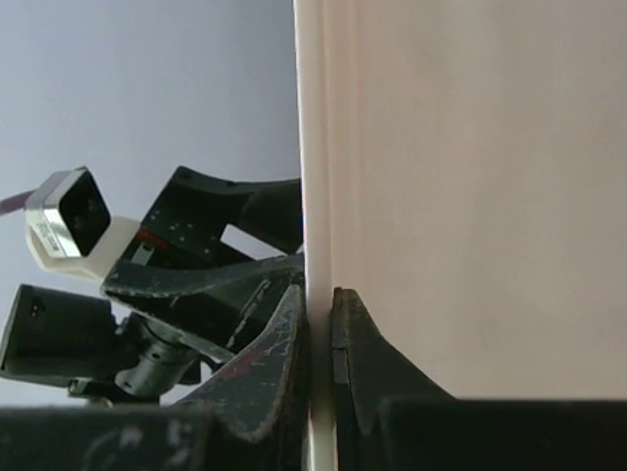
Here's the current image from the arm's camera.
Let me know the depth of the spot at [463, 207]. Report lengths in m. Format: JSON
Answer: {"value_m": 0.200}
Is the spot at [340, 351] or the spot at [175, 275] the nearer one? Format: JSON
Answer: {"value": "spot at [340, 351]"}
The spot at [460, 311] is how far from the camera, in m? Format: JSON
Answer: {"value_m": 0.210}
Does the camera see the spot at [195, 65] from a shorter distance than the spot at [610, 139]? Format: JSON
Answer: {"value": false}
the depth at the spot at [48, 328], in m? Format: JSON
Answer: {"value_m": 0.383}
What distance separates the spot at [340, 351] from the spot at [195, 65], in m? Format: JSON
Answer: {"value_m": 0.878}
